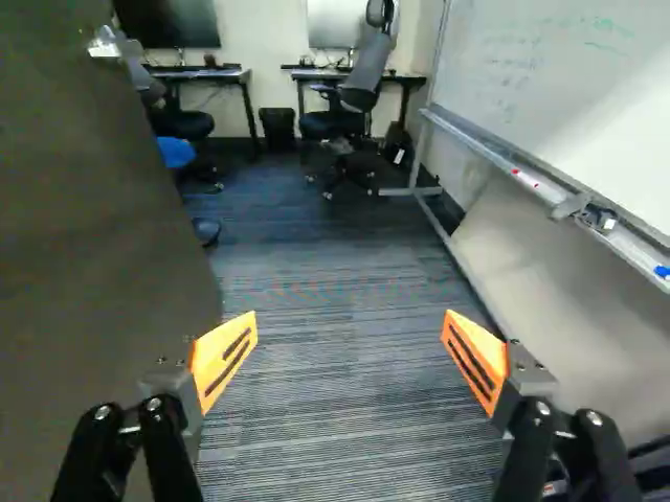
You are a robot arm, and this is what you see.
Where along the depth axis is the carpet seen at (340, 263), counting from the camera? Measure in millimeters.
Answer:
1496
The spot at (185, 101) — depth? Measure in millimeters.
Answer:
2669
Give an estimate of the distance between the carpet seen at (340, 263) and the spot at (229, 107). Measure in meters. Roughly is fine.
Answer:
2.46
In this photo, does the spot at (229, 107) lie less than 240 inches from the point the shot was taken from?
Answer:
yes
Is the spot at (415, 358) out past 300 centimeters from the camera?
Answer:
no
